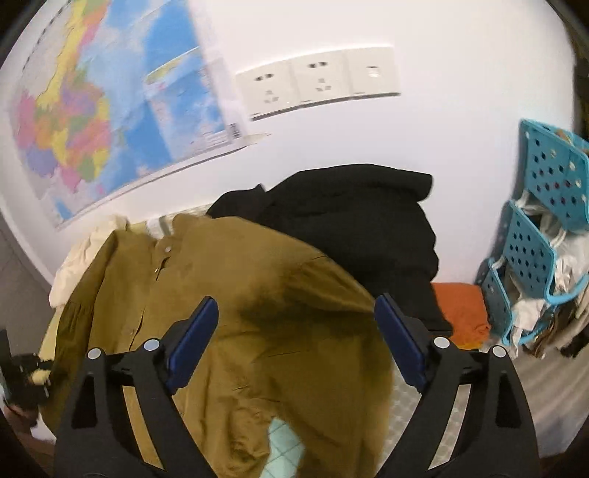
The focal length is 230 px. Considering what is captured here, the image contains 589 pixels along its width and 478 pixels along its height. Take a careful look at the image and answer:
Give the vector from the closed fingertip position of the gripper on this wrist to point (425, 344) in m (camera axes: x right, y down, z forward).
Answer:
(0.048, 0.002, -0.060)

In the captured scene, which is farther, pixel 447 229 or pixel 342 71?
pixel 447 229

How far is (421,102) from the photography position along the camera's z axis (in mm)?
299

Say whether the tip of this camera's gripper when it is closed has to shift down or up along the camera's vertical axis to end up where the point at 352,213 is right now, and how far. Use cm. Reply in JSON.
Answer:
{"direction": "up", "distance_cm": 7.4}

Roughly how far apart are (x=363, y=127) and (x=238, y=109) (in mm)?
216

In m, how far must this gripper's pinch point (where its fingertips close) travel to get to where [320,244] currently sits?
0.152

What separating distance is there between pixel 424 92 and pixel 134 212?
65.0 centimetres

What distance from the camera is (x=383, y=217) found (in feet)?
0.908

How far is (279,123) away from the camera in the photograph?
349 millimetres

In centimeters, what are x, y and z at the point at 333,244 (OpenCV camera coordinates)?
(4.6, 0.4, 26.8)

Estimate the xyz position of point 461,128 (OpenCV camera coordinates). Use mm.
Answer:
(323, -217, 313)

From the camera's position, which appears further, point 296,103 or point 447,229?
point 447,229

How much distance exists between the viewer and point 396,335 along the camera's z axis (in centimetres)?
8.3

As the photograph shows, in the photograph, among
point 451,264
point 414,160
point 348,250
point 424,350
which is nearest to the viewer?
point 424,350

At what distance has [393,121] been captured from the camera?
12.92 inches

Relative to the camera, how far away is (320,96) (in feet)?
1.028

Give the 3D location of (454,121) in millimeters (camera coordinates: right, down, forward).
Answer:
(302, -225, 308)

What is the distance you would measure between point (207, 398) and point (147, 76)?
52.3 cm

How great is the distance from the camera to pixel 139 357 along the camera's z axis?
60 mm

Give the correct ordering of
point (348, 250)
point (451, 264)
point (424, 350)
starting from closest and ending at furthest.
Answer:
point (424, 350)
point (348, 250)
point (451, 264)

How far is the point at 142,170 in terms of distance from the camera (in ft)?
1.313

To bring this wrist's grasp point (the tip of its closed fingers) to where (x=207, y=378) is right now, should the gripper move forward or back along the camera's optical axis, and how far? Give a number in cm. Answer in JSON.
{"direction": "forward", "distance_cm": 7.5}

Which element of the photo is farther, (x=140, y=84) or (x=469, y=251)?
(x=469, y=251)

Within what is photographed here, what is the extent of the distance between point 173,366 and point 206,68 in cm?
41.7

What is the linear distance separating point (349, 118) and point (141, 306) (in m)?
0.474

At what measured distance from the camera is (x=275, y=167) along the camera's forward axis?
0.402 metres

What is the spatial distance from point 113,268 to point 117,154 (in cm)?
25.4
